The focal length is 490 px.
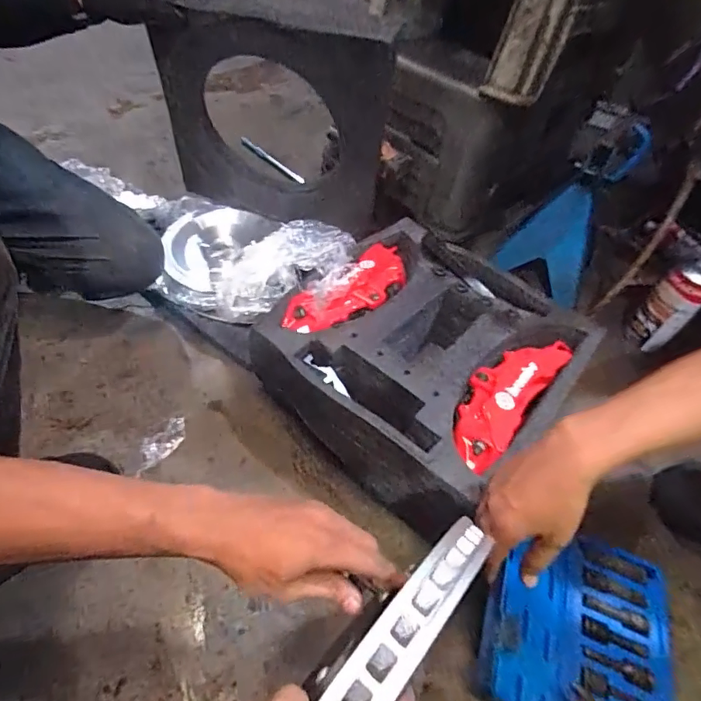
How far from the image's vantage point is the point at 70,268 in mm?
754

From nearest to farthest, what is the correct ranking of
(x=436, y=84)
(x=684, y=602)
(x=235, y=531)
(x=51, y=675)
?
(x=235, y=531) → (x=51, y=675) → (x=684, y=602) → (x=436, y=84)

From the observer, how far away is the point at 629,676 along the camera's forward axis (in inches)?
26.38

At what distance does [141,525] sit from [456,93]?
0.971 metres

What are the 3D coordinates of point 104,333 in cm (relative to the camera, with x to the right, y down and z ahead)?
(-46.8, -3.5, 89.2)

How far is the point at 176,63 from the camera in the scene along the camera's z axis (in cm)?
81.3

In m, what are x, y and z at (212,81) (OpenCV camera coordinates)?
(-0.497, -0.962, 1.645)

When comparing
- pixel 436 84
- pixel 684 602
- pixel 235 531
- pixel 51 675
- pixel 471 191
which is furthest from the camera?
pixel 471 191

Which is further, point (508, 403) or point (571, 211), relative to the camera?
point (571, 211)

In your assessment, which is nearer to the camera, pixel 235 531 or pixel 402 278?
pixel 235 531

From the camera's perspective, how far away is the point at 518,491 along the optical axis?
53.0 cm

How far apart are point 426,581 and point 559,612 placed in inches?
17.15

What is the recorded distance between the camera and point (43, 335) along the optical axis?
2.871ft

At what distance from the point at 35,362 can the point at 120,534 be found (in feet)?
2.082

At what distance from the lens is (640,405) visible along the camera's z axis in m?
0.497

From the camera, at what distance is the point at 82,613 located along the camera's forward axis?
0.618 metres

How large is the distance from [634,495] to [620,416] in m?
0.397

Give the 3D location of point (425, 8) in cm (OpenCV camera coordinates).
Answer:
(18.4, -86.0, 118.9)

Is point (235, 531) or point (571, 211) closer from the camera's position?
point (235, 531)

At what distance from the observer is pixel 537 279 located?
1.127 m

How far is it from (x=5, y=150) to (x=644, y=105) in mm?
1625

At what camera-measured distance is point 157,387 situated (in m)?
0.831

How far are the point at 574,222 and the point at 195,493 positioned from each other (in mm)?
959
